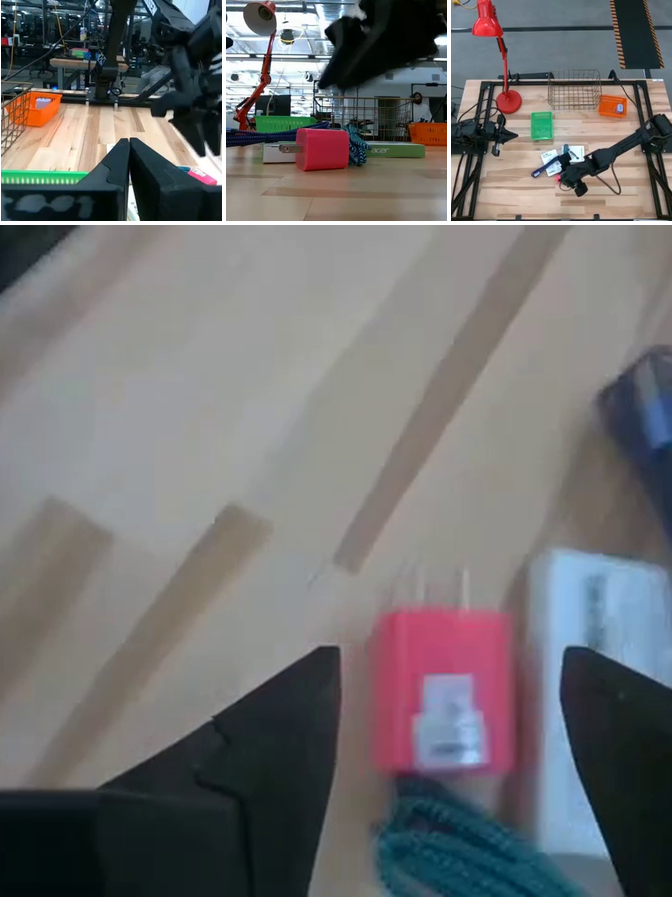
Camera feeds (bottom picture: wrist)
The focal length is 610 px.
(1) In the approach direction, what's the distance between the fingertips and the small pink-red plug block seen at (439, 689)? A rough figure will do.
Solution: Approx. 3 cm.
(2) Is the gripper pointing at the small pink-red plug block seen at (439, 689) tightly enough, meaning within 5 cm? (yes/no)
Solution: yes
